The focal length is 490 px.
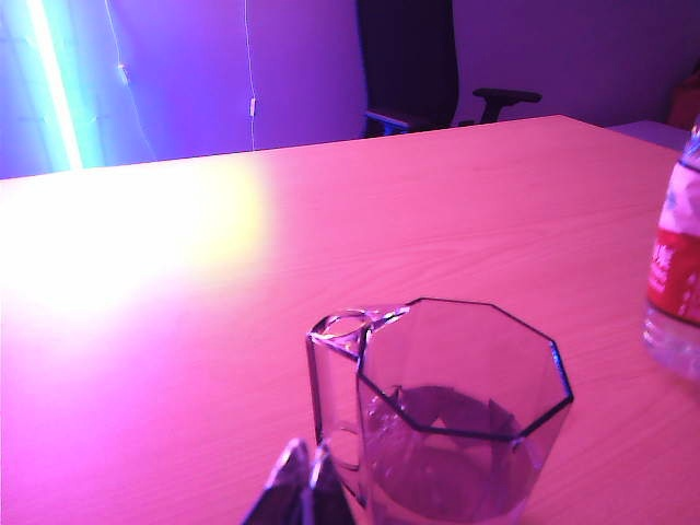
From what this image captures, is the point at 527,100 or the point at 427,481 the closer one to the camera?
the point at 427,481

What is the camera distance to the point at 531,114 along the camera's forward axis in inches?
95.23

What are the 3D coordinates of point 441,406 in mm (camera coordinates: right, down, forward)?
(40, 70, 244)

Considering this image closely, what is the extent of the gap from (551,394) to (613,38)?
2.766m

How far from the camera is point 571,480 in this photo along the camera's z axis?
26.4cm

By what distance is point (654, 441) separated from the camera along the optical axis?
0.287 m

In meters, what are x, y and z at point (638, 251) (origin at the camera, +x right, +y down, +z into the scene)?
(0.276, -0.013, 0.494)

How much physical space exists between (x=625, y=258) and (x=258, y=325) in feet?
1.153

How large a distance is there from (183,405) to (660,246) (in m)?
0.306

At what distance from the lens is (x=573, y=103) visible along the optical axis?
2504 mm

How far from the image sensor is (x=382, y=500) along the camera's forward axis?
0.651 ft

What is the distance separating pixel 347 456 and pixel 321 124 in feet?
6.192

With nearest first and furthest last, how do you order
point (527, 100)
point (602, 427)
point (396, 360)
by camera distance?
point (396, 360), point (602, 427), point (527, 100)

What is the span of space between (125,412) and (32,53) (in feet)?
5.358

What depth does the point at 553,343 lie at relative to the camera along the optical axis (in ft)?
0.645

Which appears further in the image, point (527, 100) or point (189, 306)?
point (527, 100)

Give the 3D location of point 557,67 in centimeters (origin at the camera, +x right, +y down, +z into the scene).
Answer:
(93.3, -92.7, 235.4)

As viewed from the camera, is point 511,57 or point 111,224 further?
point 511,57

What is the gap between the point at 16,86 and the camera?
4.976 ft

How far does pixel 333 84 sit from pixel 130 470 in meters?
1.875

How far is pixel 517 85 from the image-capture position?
7.562 feet

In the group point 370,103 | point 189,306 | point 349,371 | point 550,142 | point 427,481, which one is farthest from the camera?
point 370,103

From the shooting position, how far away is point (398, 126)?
4.727 ft
